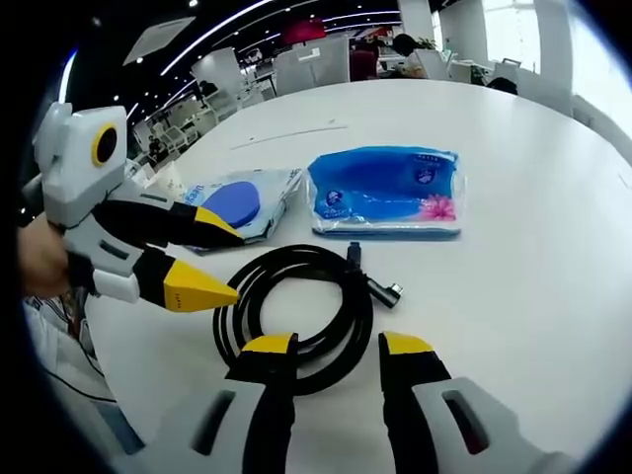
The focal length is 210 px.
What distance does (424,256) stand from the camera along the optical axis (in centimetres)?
15.9

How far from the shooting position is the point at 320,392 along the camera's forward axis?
113mm

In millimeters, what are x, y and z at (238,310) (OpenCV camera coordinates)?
(-79, 57, 152)

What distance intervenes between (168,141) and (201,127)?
113.6 cm

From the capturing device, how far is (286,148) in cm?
34.4

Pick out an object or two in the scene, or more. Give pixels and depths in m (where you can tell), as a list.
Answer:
- black coiled cable (296, 311)
- blue wipes pack (387, 193): 0.180 m
- white tabletop (553, 257)

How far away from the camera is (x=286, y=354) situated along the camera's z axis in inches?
3.21

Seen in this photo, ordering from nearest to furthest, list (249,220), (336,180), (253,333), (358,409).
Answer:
(358,409), (253,333), (336,180), (249,220)

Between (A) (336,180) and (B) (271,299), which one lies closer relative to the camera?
(B) (271,299)

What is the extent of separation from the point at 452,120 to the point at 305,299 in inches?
16.01

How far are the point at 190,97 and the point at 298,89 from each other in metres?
4.408

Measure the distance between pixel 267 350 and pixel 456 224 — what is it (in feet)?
0.556

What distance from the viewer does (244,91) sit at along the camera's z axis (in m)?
2.498

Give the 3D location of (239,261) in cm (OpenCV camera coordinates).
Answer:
(-9.7, 2.0, 19.8)

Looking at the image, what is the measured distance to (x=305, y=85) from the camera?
0.882 meters

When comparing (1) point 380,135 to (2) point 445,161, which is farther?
(1) point 380,135

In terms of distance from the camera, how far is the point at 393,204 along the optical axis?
17.8 cm

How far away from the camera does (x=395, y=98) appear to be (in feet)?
1.469
